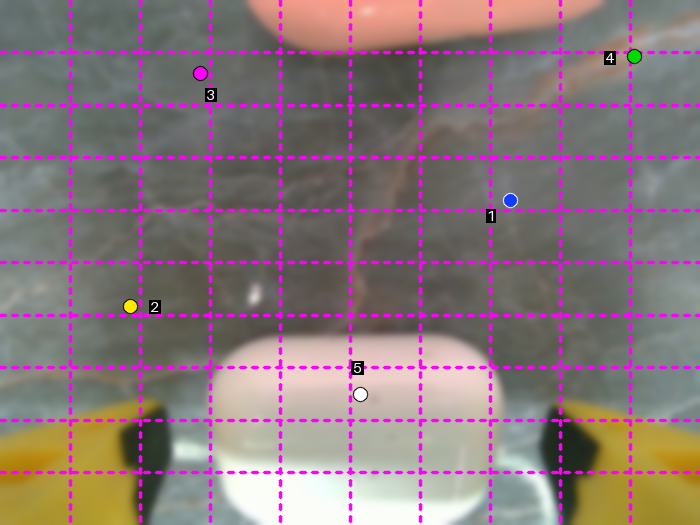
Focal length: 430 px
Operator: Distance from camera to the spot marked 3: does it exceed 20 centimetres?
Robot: No.
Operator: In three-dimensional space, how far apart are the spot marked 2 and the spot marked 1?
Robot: Looks like 8.3 centimetres.
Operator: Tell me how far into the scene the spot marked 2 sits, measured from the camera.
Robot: Somewhere near 9.3 centimetres.
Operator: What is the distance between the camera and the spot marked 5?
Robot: Depth: 7.9 centimetres.
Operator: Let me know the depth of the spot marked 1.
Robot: 8.4 centimetres or so.
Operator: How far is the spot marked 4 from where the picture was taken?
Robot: Depth: 7.5 centimetres.
